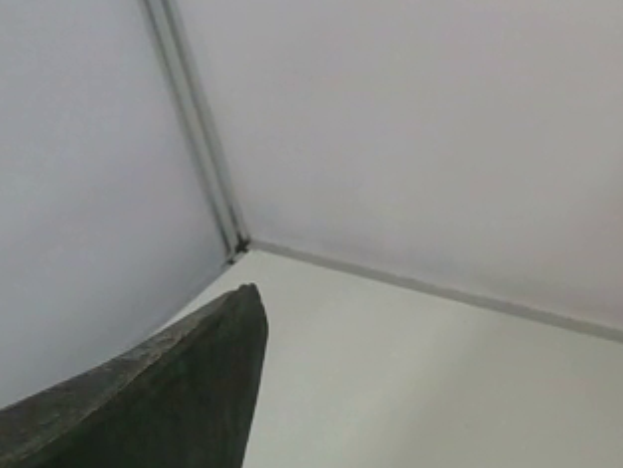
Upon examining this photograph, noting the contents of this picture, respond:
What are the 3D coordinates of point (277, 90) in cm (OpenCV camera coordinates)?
(-3.7, -17.7, 109.5)

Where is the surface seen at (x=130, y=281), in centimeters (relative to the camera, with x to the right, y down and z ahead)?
(-22.3, 6.0, 119.8)

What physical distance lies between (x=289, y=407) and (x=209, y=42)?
46.0 cm

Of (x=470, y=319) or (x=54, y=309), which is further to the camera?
(x=54, y=309)

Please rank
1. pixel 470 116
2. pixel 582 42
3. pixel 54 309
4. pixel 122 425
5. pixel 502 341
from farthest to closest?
1. pixel 54 309
2. pixel 502 341
3. pixel 470 116
4. pixel 582 42
5. pixel 122 425

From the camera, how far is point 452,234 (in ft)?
3.420

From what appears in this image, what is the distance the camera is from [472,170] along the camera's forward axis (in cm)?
97.0

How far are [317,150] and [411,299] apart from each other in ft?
0.728

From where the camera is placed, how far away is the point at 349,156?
108.1cm

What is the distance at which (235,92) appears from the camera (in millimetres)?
1144

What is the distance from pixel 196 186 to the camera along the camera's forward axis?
1250 millimetres

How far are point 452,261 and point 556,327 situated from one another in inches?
6.21

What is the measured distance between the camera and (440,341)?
1018 millimetres

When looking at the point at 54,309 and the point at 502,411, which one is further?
the point at 54,309

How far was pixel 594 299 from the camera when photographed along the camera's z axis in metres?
0.962

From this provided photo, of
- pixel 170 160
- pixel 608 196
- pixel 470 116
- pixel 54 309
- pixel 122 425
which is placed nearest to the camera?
pixel 122 425

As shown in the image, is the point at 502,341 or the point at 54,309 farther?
the point at 54,309

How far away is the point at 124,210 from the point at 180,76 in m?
0.183

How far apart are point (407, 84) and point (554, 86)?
0.597 feet

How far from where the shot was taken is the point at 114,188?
3.766ft

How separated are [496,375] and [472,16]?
1.291 ft

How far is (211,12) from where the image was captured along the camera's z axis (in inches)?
42.89

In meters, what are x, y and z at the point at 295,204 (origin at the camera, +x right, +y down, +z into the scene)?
(-0.016, -0.041, 1.194)
